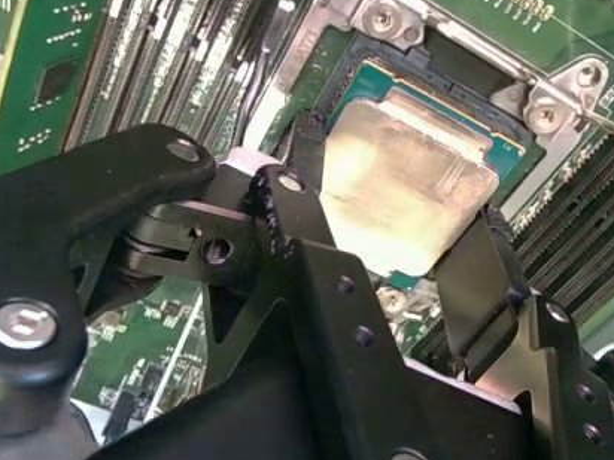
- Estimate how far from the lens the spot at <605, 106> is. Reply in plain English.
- Measured from the camera, the spot at <605, 106> is 141 mm away.
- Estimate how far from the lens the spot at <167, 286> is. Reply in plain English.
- Measured from the camera, the spot at <167, 286> is 189 mm away.
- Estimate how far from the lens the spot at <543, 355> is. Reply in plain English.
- Measured from the camera, the spot at <543, 355> is 98 mm away.
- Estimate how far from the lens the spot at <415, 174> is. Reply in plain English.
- Measured from the camera, the spot at <415, 174> is 136 mm away.
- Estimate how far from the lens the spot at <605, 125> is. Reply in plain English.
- Measured from the camera, the spot at <605, 125> is 128 mm away.
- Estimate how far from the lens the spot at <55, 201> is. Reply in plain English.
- Measured from the camera, the spot at <55, 201> is 83 mm away.
